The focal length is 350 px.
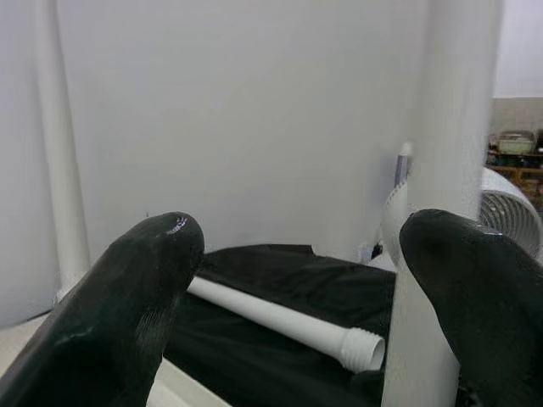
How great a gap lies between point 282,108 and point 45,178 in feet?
1.755

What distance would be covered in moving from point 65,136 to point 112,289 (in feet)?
1.380

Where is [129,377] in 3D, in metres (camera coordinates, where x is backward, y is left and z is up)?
(-0.061, 0.026, -0.031)

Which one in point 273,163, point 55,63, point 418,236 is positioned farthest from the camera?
point 273,163

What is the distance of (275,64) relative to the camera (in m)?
0.803

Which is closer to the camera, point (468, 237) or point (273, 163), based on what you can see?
point (468, 237)

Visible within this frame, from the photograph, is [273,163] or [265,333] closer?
[265,333]

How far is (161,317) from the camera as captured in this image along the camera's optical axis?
2.81 inches

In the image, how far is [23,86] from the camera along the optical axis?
0.425 metres

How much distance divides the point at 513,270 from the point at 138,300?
0.233ft

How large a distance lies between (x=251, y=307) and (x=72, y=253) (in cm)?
25.9

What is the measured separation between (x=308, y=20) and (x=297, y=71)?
0.434ft

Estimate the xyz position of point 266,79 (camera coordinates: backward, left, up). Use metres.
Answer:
(-0.792, 0.017, 0.291)

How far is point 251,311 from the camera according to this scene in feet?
1.674

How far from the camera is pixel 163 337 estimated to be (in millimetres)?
73

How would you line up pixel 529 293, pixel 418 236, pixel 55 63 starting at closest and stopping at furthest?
1. pixel 529 293
2. pixel 418 236
3. pixel 55 63

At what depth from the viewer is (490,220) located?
61.4 cm

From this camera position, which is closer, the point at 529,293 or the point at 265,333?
the point at 529,293

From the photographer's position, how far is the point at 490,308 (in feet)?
0.226

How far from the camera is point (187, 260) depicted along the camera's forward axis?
0.288 ft

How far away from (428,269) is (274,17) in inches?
32.61

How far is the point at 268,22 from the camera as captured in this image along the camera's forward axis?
2.543 feet

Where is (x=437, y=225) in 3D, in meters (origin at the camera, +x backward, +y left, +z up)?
(-0.087, -0.041, -0.005)
